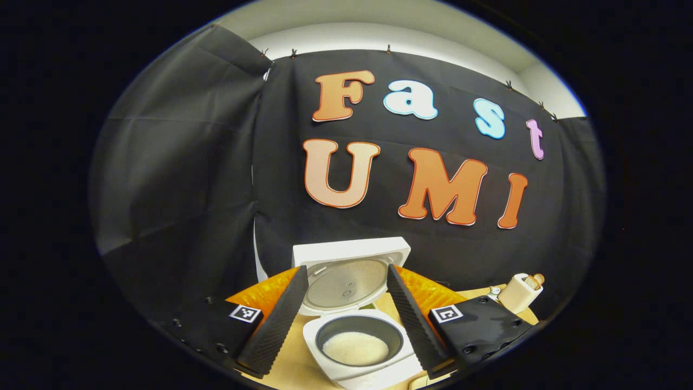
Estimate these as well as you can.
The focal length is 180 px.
Which one is closer to the lens, the spot at (405,257) or the spot at (240,97), in this image?
The spot at (405,257).
From this vantage point, how far off is the spot at (452,202) in mm? A rough figure will do.
Approximately 616 mm.
Guess how far the spot at (412,216) is from the lens. (in mm) A rough figure will do.
Approximately 654 mm.
